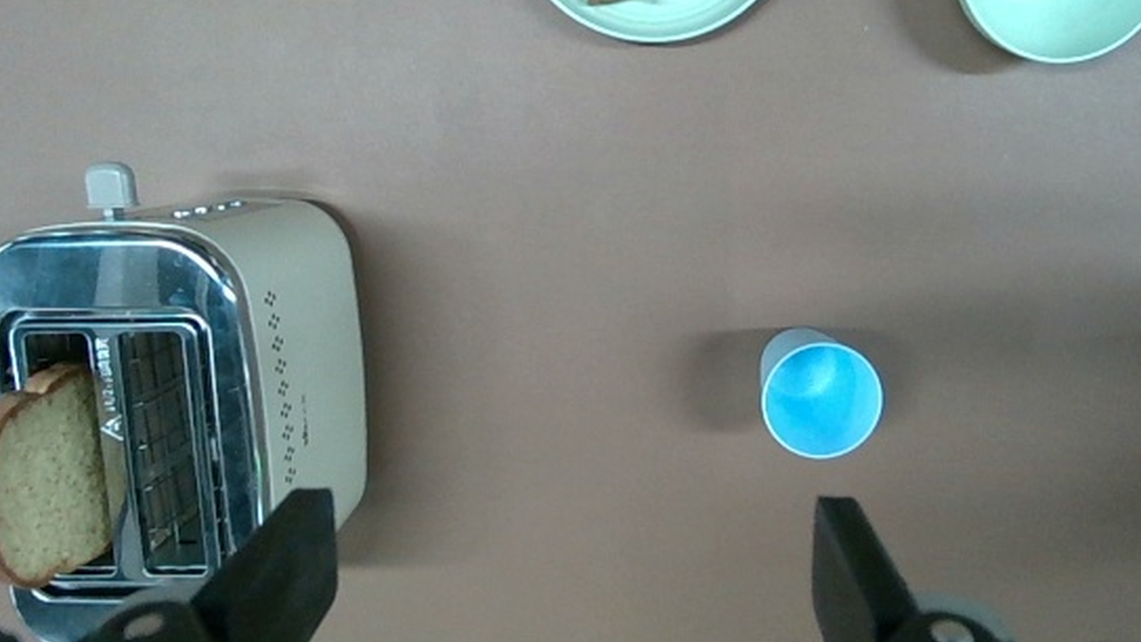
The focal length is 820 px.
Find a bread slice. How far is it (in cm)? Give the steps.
Pixel: (38, 473)
Endpoints: (17, 390), (46, 583)
Apparent size = √((46 - 17)² + (583 - 390)²) = 195 px
Actual size ≈ 10.5 cm
Distance from the camera = focal length × actual size / apparent size = 820 × 10.5 / 195 = 44.2 cm
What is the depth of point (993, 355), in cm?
60.0
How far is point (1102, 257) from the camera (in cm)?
58.8
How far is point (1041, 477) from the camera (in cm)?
61.0
